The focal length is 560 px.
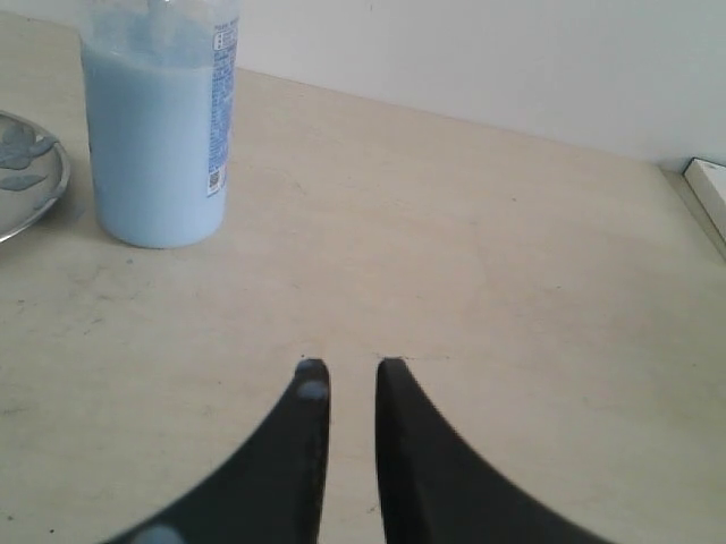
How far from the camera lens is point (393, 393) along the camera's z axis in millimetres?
99

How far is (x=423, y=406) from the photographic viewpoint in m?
0.096

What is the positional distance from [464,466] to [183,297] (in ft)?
0.995

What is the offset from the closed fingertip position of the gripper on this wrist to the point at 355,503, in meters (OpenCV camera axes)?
(-0.002, 0.091, 0.151)

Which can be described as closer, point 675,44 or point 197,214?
point 197,214

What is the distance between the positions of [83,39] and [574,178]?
49.3 cm

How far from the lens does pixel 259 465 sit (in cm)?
7.7

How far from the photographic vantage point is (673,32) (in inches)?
23.49

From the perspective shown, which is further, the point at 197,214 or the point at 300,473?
the point at 197,214

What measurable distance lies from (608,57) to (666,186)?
0.533 feet

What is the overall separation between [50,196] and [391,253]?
242 mm

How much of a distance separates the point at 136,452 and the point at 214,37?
0.217 m

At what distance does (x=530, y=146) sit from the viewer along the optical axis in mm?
658

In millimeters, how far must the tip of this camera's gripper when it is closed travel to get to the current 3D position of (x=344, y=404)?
202

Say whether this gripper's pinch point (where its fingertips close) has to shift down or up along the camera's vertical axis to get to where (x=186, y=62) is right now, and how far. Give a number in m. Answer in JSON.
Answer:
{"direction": "up", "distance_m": 0.132}

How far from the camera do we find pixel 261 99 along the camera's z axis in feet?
1.988

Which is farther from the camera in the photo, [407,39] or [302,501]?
[407,39]

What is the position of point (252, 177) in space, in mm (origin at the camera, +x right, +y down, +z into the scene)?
(-93, -62, 479)

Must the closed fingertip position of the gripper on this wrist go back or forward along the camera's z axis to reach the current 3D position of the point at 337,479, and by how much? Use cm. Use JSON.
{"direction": "forward", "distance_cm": 15.8}

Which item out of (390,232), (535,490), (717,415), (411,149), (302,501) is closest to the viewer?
(302,501)

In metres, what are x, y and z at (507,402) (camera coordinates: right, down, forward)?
(0.089, 0.094, 0.342)

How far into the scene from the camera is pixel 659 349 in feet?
1.353

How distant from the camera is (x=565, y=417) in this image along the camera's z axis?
342 mm

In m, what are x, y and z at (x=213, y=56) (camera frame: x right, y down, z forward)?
(-0.082, -0.107, 0.313)

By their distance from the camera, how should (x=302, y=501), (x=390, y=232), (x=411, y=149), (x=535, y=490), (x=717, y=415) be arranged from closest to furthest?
(x=302, y=501)
(x=535, y=490)
(x=717, y=415)
(x=390, y=232)
(x=411, y=149)

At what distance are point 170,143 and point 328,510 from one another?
218mm

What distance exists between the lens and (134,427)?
0.278 m
